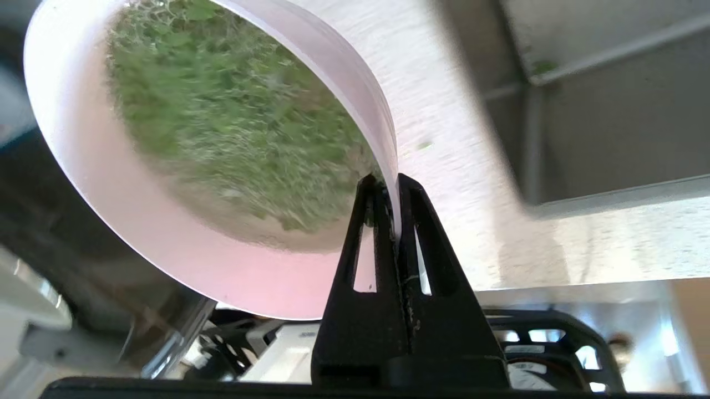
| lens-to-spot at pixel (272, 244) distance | 20 centimeters. |
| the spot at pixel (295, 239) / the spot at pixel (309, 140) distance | 6 centimeters. |
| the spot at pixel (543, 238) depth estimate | 32 centimeters. |
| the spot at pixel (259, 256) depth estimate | 19 centimeters. |
